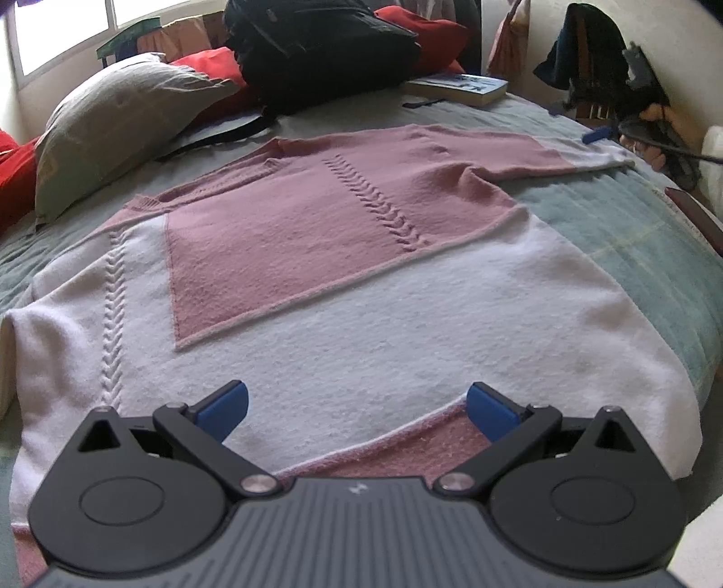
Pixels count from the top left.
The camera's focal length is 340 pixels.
depth reading for the green bedspread seen at (632, 235) (centimetres): 25.2
distance camera to the pink-and-white knit sweater seen at (344, 280) (centimetres): 21.4
closest to lens, point (165, 149) or point (170, 429): point (170, 429)
depth at point (325, 43) (centimetres): 44.3
